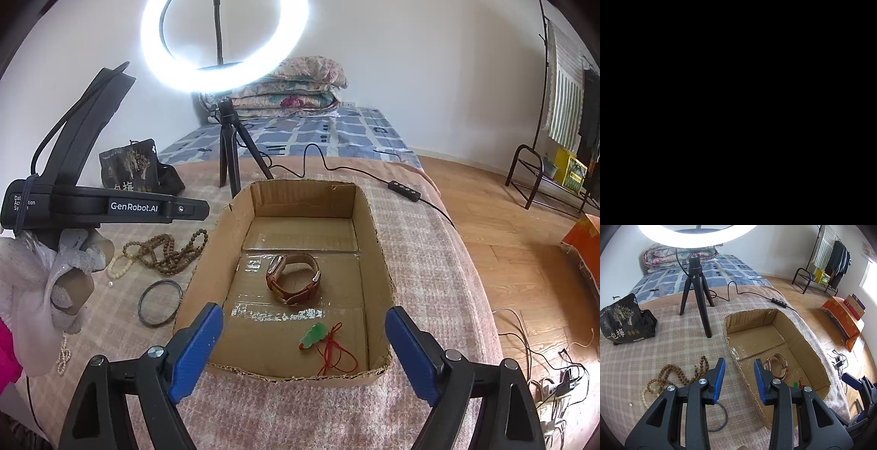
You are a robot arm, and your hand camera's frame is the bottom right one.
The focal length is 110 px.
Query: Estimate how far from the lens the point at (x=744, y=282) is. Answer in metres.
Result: 0.538m
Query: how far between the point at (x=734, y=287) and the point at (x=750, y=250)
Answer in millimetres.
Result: 1262mm
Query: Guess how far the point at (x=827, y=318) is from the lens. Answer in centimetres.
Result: 112.9cm
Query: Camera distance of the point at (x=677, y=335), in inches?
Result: 10.2in
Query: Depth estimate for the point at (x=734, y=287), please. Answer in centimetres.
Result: 45.4cm
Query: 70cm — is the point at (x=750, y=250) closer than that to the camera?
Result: no
